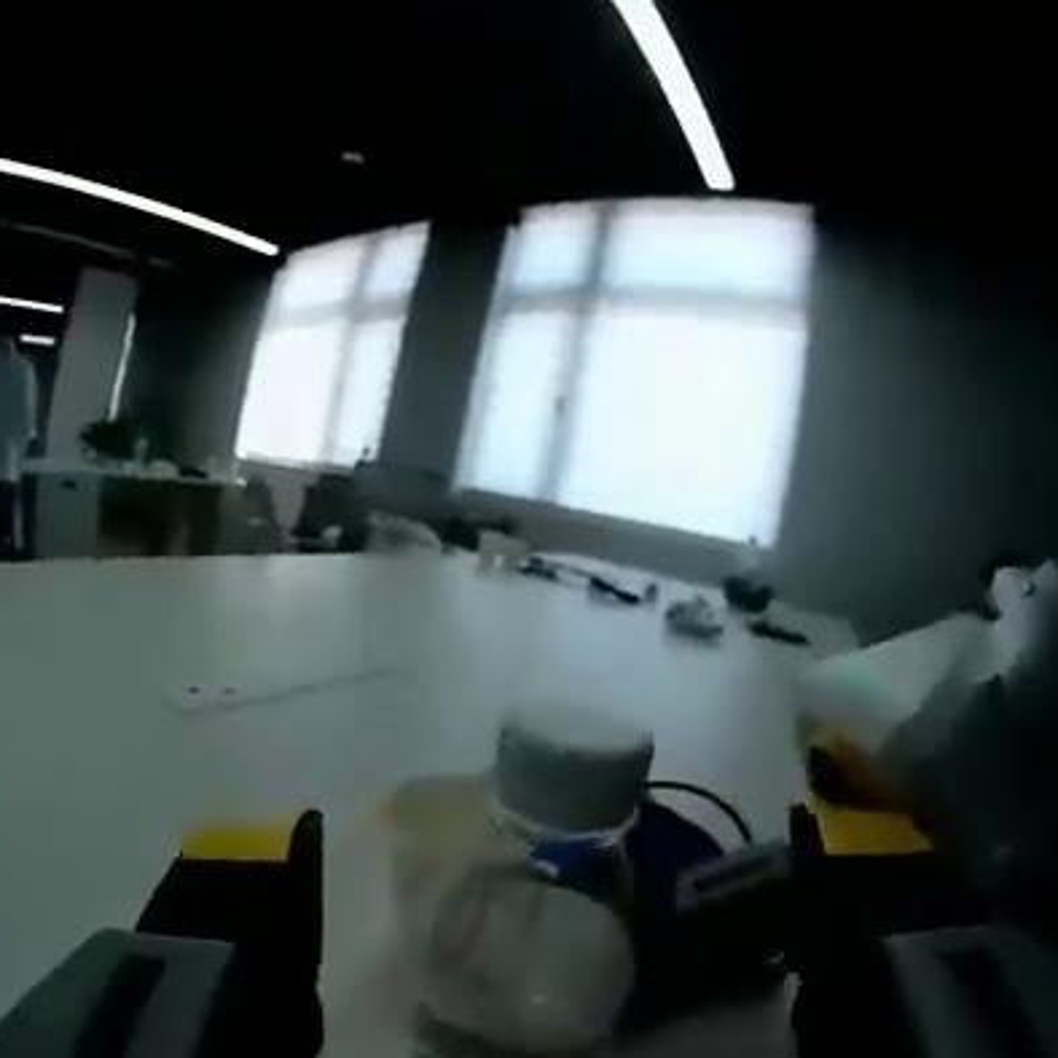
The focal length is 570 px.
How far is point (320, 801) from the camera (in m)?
0.331
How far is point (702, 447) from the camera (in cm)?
255.4
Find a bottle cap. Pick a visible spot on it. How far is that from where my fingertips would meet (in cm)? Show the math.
Where the fingertips would meet: at (528, 793), depth ≈ 12.4 cm
Bottle cap: at (570, 763), depth ≈ 9.8 cm
Forward = object depth - fingertip depth = 9.8 - 12.4 = -2.6 cm
Right of the fingertips ≈ 0.8 cm
Down from the fingertips ≈ -1.6 cm
Straight-line distance = √(forward² + right² + down²) = √((-2.6)² + 0.8² + (-1.6)²) = 3.2 cm
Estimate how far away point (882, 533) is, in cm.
217.6
